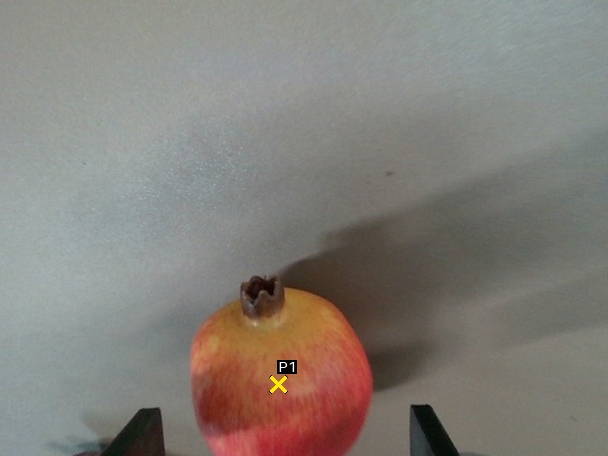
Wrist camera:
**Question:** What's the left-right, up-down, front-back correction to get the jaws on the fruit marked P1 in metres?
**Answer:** left by 0.001 meters, up by 0.021 meters, back by 0.020 meters

